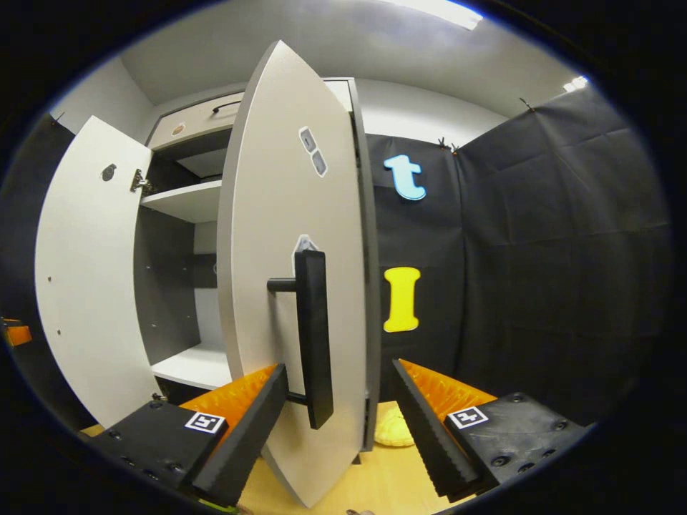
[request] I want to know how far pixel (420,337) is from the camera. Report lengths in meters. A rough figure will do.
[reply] Close to 0.91 meters.
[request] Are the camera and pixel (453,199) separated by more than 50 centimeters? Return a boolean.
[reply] true
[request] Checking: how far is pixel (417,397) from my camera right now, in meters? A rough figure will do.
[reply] Roughly 0.09 meters.
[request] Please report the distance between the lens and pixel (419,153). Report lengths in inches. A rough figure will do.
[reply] Depth: 41 inches.
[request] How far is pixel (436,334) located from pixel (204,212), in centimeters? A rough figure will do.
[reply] Somewhere around 103 centimeters.
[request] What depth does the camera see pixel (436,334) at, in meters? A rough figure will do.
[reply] Approximately 0.91 meters.
